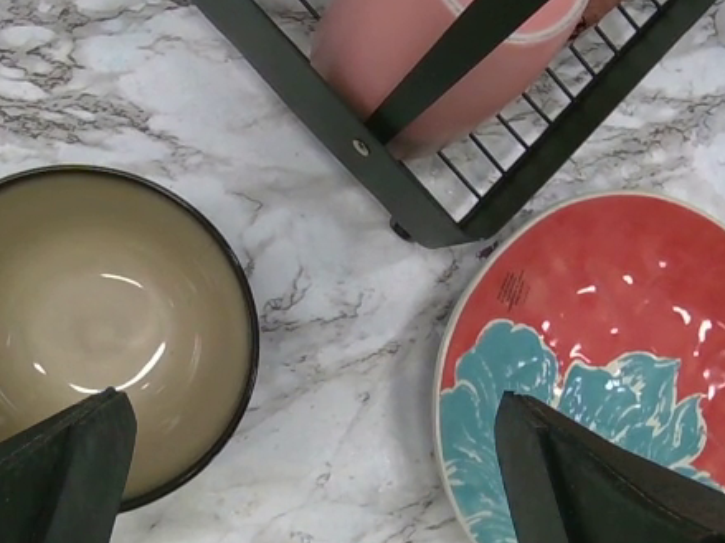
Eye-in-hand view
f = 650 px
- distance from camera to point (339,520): 31 centimeters
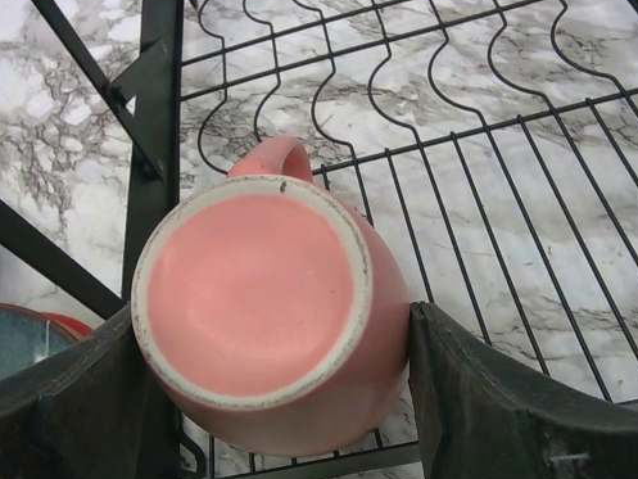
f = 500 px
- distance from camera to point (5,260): 32 centimeters
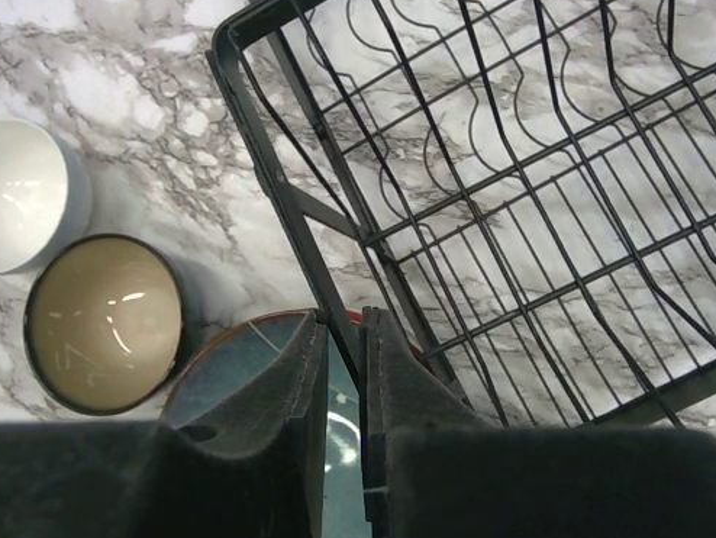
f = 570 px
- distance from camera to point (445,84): 42 centimeters
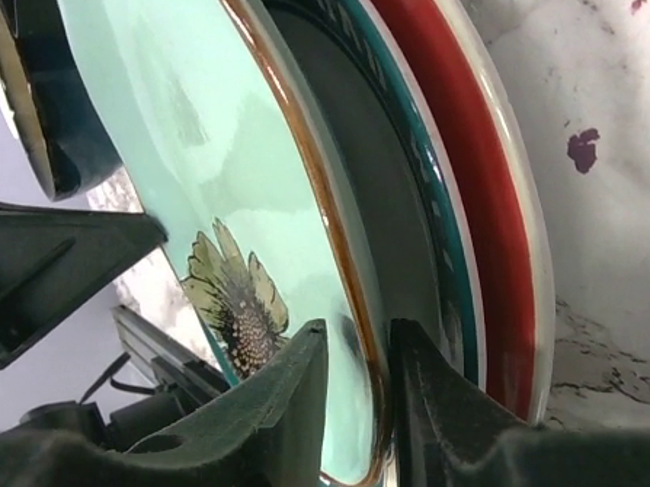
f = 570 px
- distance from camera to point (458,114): 11 centimeters
